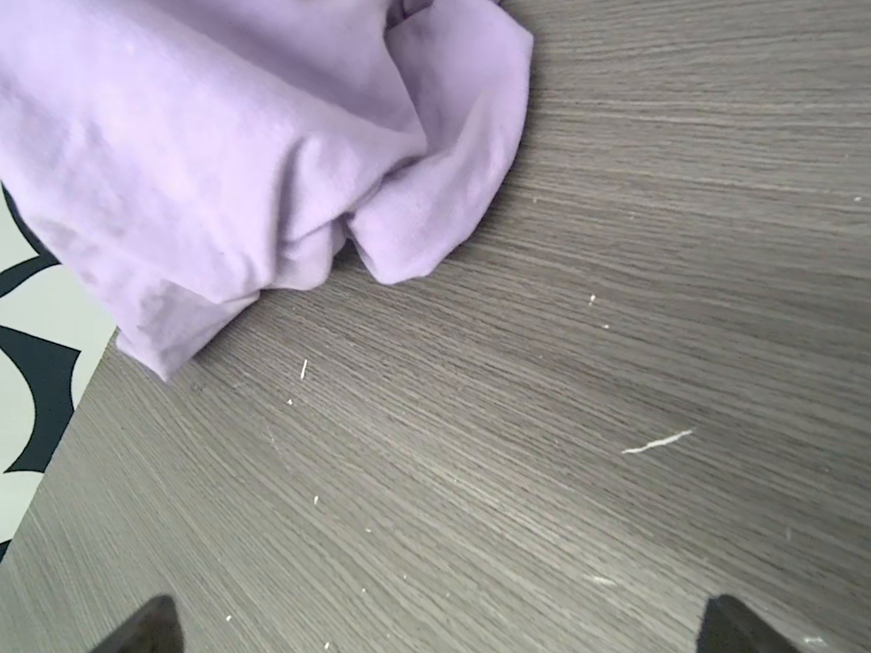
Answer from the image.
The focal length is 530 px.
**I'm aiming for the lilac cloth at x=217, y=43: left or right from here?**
left

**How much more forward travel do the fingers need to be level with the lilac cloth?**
I'd say 16.9 cm.

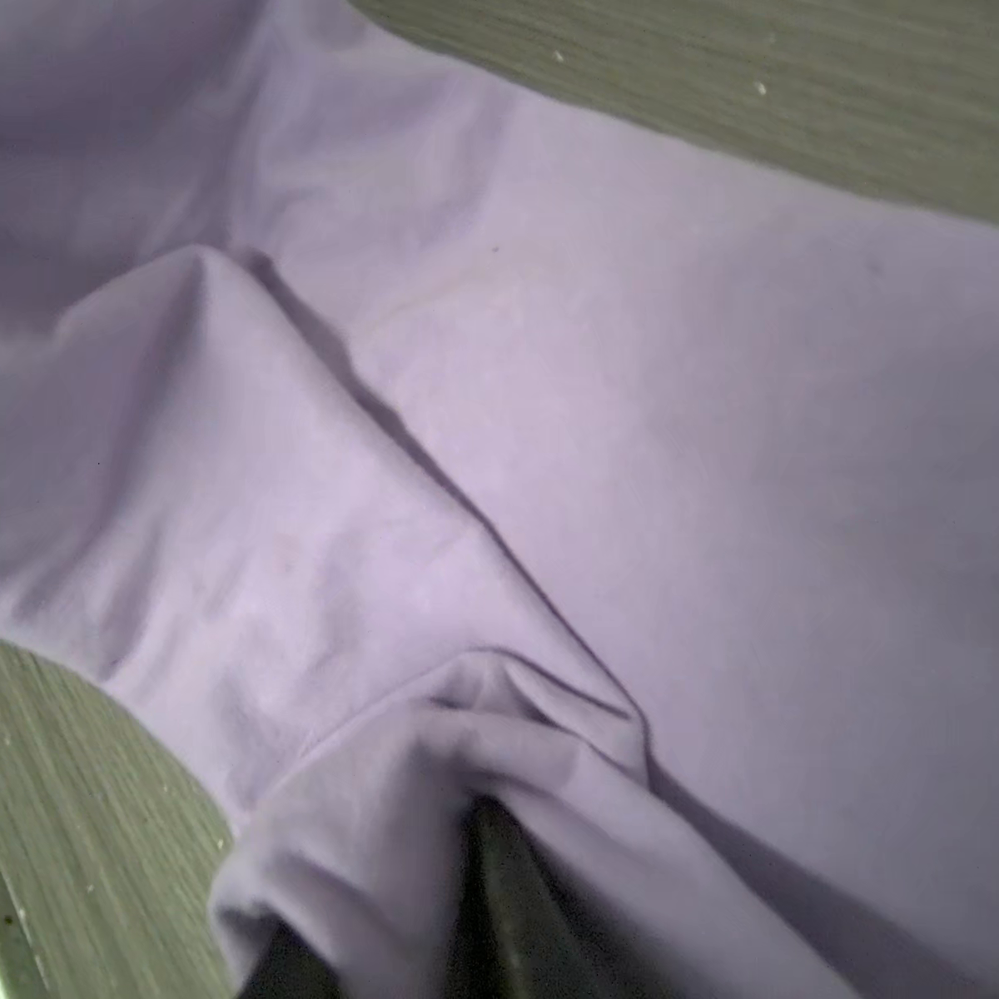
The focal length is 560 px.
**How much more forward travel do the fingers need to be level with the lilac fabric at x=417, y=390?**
I'd say 6.2 cm.

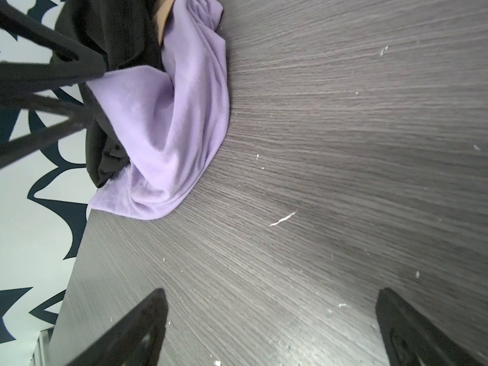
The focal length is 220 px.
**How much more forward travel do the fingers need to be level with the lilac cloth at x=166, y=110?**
I'd say 15.9 cm.

